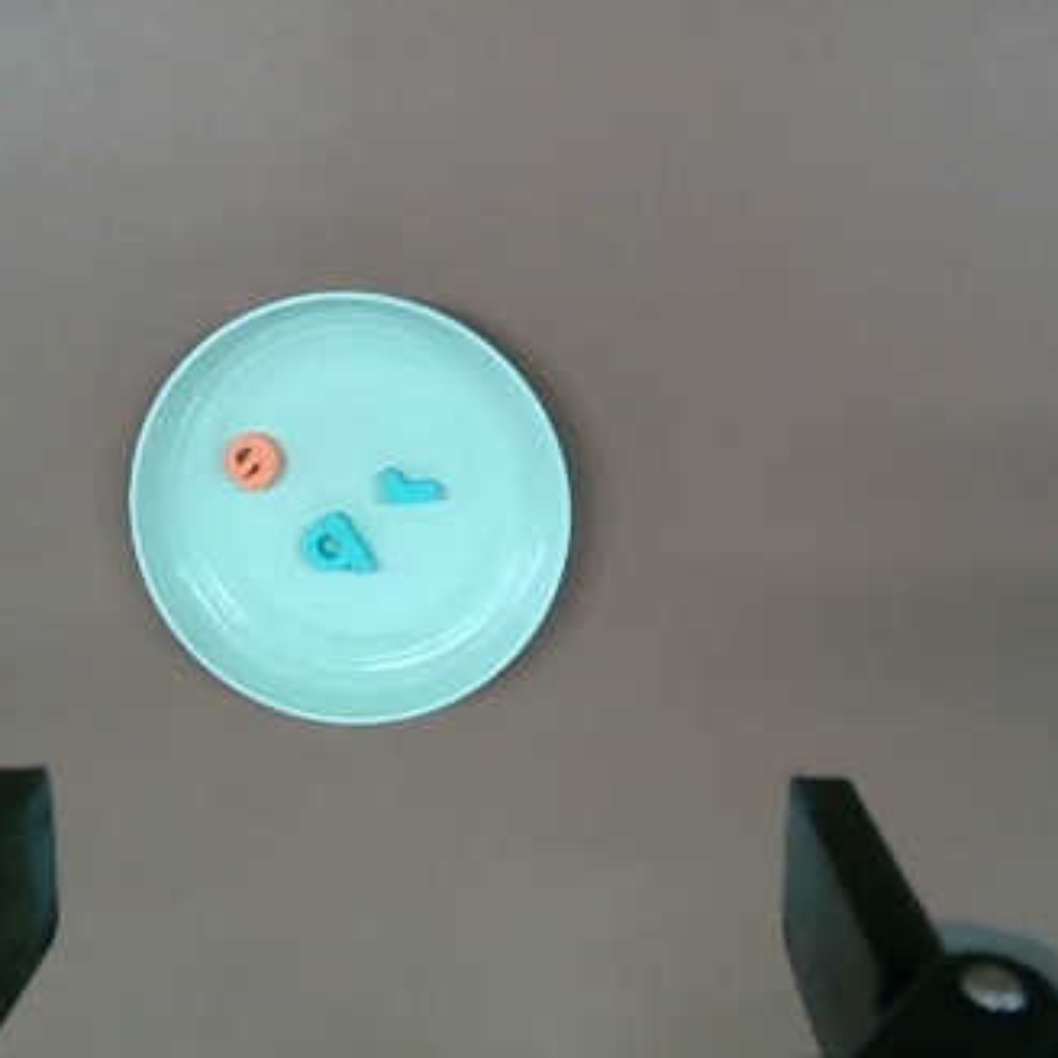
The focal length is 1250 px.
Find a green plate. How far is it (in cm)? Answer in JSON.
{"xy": [366, 385], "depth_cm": 57.0}
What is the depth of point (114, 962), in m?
0.62
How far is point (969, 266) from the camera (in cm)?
56.0
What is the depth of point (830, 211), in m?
0.56
